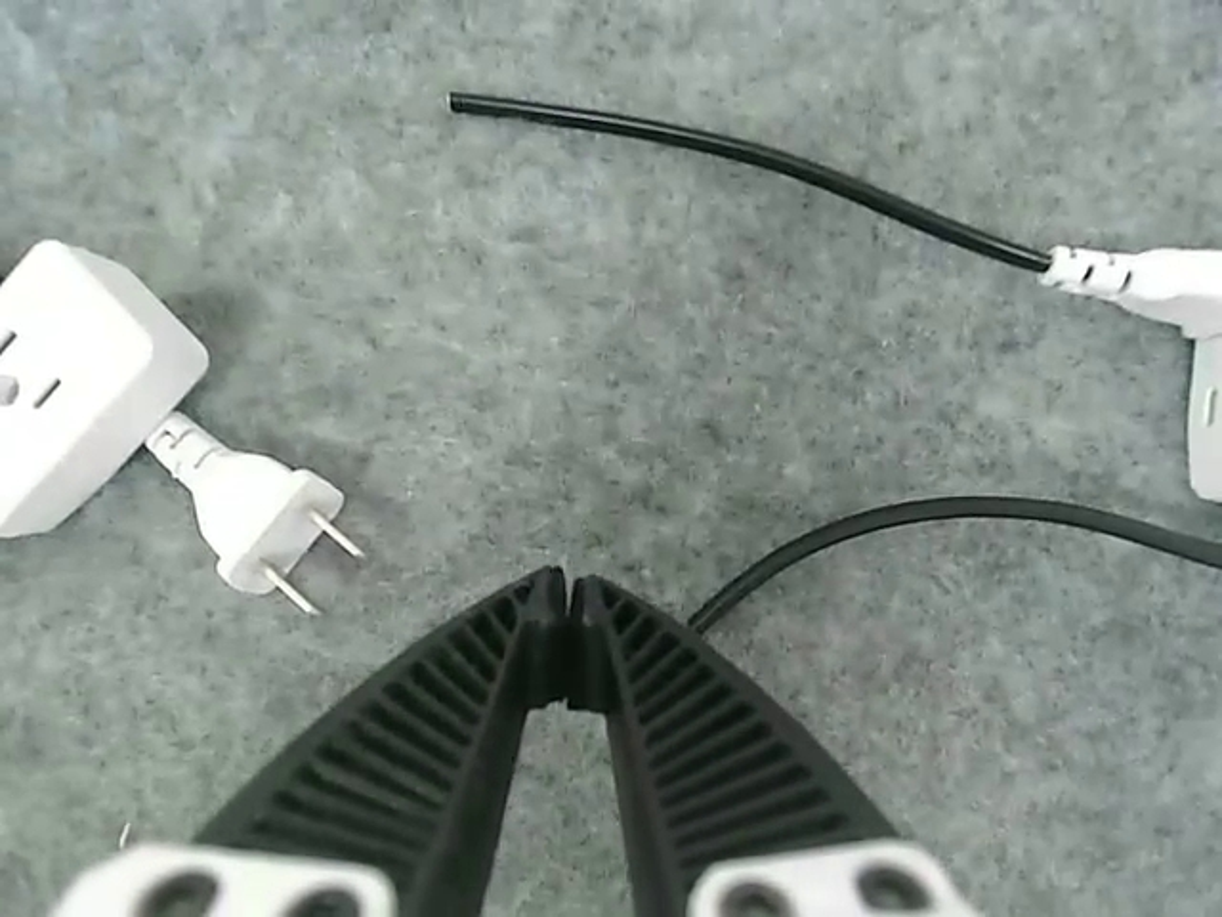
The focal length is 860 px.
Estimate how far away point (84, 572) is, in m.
0.168
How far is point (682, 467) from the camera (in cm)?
17.5
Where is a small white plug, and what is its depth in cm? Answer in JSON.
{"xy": [260, 511], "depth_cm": 15.7}
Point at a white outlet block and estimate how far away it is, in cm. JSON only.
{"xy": [100, 362], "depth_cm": 15.6}
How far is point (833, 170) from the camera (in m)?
0.187
